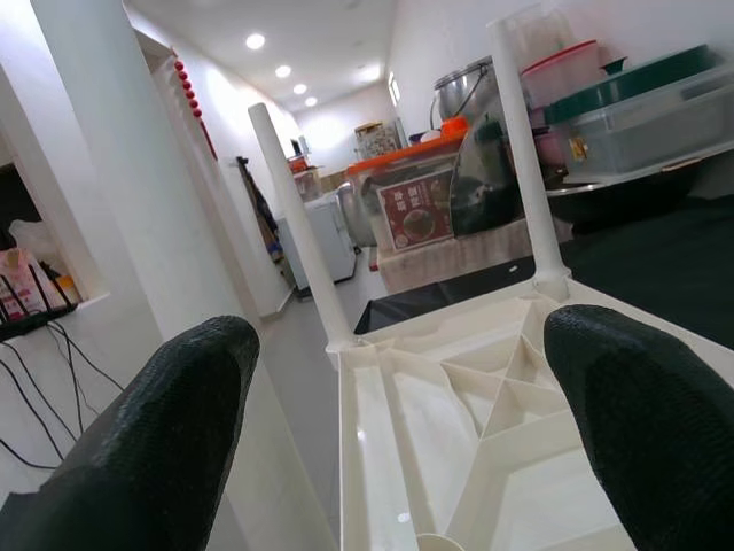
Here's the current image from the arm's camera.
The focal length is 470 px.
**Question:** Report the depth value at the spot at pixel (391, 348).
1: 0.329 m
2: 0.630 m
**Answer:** 2: 0.630 m

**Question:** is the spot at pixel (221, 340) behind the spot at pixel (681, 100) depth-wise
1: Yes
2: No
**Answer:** 2: No

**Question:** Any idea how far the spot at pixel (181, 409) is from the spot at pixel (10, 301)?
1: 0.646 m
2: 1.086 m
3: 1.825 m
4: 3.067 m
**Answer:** 3: 1.825 m

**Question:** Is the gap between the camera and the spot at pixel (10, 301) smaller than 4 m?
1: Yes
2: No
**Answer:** 1: Yes

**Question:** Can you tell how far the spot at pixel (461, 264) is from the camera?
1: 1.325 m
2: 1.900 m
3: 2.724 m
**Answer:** 1: 1.325 m

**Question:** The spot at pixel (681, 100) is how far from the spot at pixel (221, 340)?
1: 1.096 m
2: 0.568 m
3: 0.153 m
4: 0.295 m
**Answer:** 1: 1.096 m

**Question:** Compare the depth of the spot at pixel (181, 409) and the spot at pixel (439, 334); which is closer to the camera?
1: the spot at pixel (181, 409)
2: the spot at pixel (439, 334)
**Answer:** 1: the spot at pixel (181, 409)

